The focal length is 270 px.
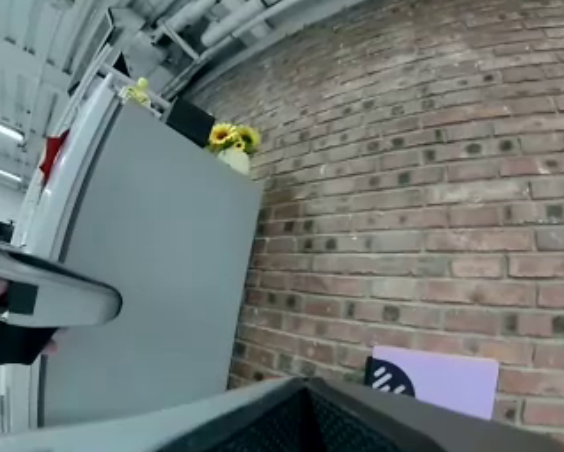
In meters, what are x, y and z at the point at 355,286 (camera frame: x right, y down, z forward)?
(0.188, 0.154, 0.657)

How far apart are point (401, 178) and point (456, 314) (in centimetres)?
37.7

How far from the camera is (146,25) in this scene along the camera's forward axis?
1.621 meters

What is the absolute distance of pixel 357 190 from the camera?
75.3 centimetres

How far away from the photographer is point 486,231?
500 millimetres

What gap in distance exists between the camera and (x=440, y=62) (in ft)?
2.341

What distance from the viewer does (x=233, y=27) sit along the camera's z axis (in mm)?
1307

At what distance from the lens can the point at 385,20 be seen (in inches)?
37.02

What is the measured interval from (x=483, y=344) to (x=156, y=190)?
2.602 feet

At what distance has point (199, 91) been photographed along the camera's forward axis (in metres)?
1.872

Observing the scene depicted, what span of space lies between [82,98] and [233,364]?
115.8cm

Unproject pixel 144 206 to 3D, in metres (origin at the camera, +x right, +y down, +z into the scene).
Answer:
(-0.310, -0.047, 0.577)

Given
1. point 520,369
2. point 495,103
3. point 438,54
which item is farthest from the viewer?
point 438,54

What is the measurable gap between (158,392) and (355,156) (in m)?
0.849

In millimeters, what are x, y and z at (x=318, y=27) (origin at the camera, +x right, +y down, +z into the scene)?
(171, -1037, 1223)

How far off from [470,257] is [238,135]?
731mm

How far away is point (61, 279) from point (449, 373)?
0.557 m

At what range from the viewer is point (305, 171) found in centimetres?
90.6

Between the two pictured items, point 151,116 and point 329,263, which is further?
point 329,263

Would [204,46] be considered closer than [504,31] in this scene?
No

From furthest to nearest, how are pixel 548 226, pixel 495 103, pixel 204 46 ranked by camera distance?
pixel 204 46 → pixel 495 103 → pixel 548 226

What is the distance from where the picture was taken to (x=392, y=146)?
727 mm

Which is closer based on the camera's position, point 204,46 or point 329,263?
point 329,263
